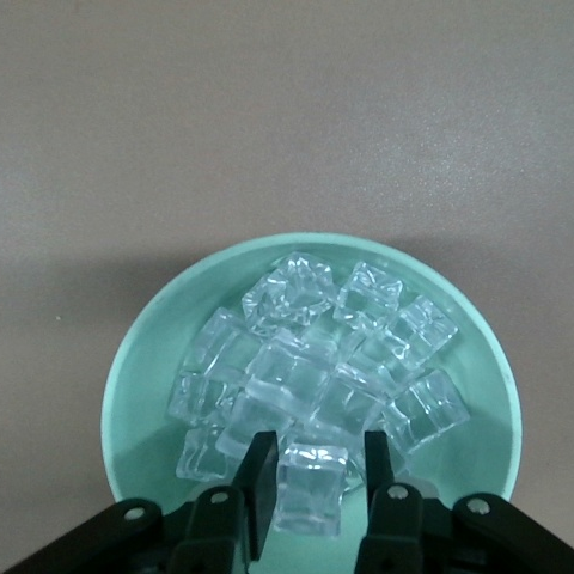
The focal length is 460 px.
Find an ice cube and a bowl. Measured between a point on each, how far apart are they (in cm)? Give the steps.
Ice cube: pixel (428, 407), depth ≈ 17.0 cm
Bowl: pixel (474, 459), depth ≈ 16.1 cm
Difference in the image plane ≈ 2.2 cm
Depth difference = 17.0 - 16.1 = 0.9 cm
Distance = sqrt(difference in the image plane^2 + depth difference^2) = sqrt(2.2^2 + 0.9^2) = 2.4 cm
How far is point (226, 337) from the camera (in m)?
0.170
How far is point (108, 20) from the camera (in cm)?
18.1
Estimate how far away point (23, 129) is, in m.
0.187
